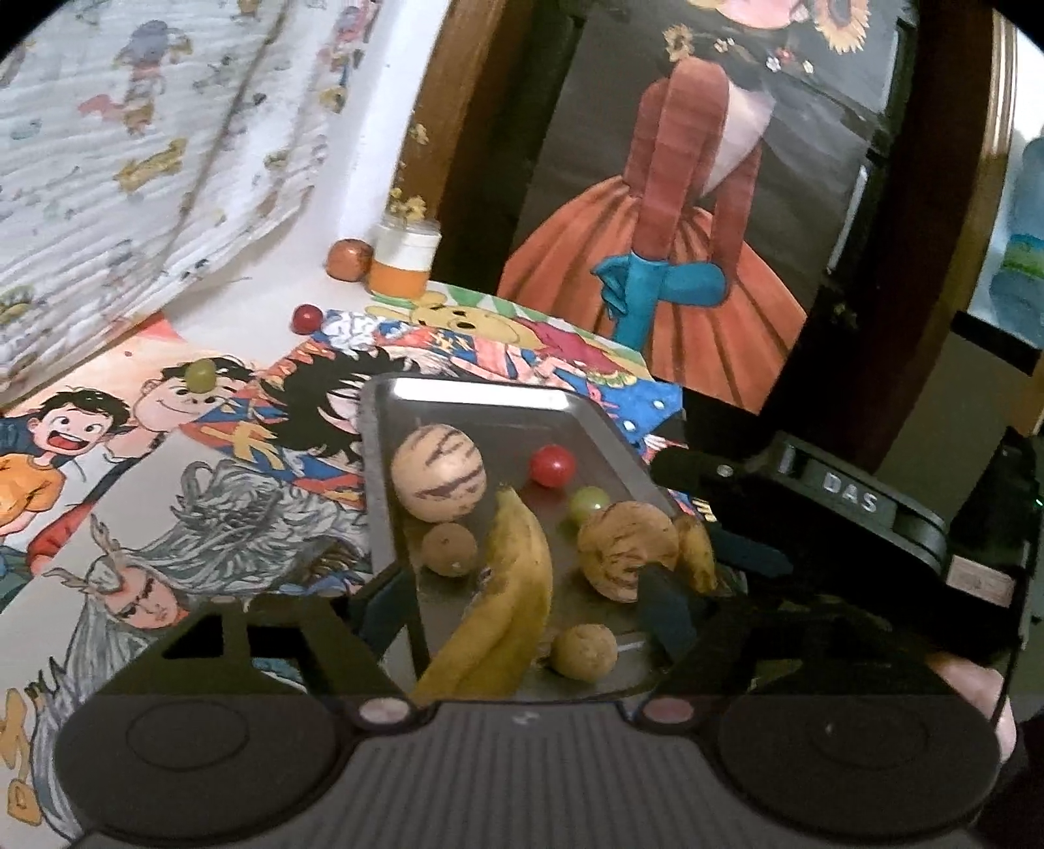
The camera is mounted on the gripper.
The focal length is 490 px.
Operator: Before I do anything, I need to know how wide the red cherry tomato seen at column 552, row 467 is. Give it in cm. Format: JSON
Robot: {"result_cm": 3.1}
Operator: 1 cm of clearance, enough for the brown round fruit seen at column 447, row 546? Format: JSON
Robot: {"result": false}
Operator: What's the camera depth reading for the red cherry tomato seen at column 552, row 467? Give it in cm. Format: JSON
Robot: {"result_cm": 31.8}
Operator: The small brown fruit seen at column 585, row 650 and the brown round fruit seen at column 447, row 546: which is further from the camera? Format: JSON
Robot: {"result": "brown round fruit"}
